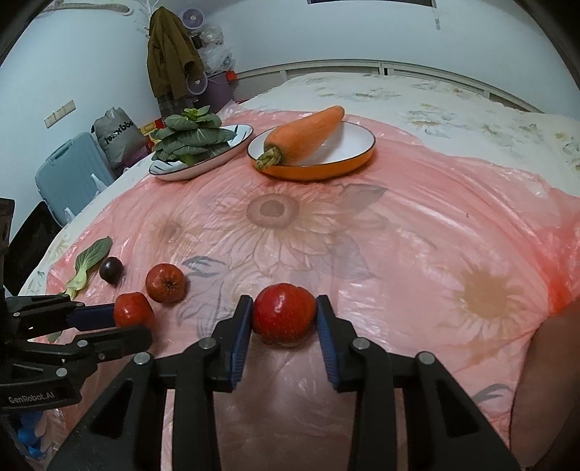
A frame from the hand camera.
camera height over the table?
12.5 cm
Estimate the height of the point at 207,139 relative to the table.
3.4 cm
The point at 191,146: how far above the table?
3.7 cm
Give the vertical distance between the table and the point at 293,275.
0.0 cm
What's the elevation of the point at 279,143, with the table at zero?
3.3 cm
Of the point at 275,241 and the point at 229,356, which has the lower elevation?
The point at 275,241
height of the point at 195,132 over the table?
4.9 cm
